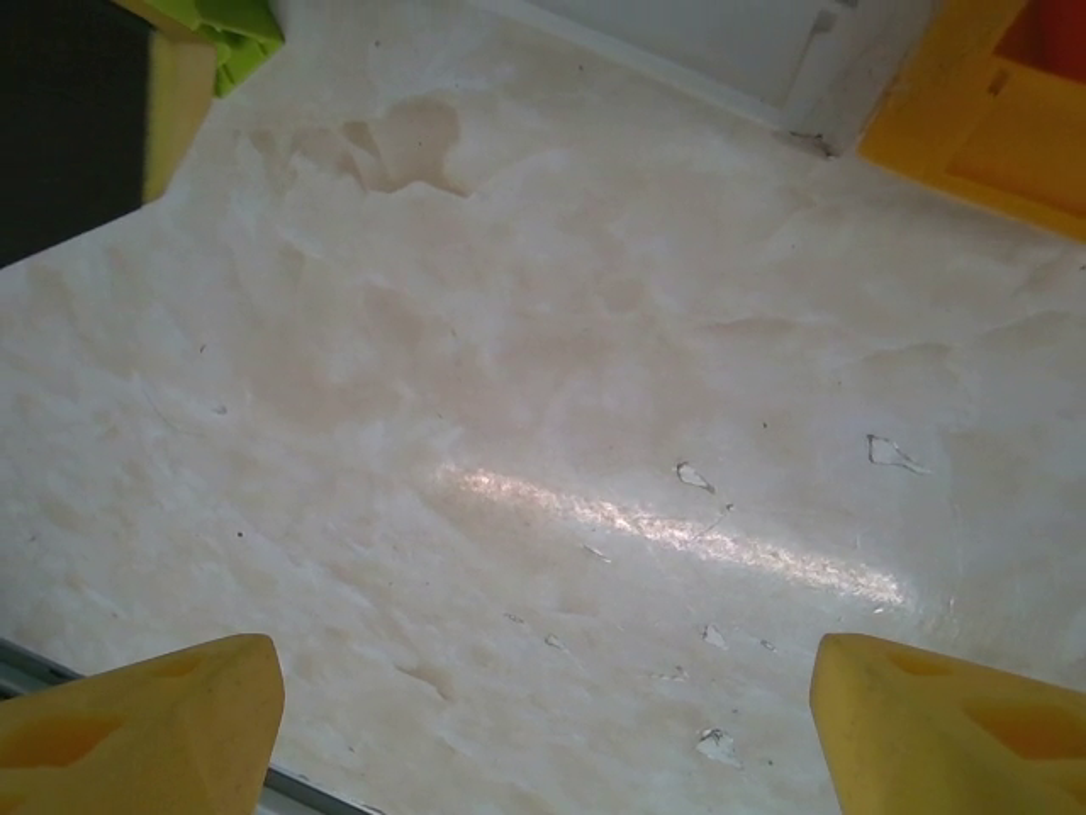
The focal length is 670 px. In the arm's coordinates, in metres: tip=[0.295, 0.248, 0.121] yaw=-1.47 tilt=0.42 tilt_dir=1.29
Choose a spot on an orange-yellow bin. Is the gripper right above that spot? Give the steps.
Orange-yellow bin: at (985, 119)
Where the gripper would land: (692, 432)
Gap right in the picture: about 0.053 m
Gap up in the picture: about 0.076 m
Picture right, in the arm's axes = (cos(yaw), sin(yaw)) = (cos(-1.47), sin(-1.47)) = (0.101, -0.995)
Picture up, in the arm's axes = (-sin(yaw), cos(yaw)) = (0.995, 0.101)
Move = gap right * picture right + gap up * picture up = 0.053 * (0.101, -0.995) + 0.076 * (0.995, 0.101) = (0.081, -0.045) m
New position = tip + move = (0.295, 0.248) + (0.081, -0.045) = (0.376, 0.203) m
Length of the move = sqrt(0.081^2 + (-0.045)^2) = 0.093 m
Lined up (within 0.02 m)? 0.093 >= 0.02, so no
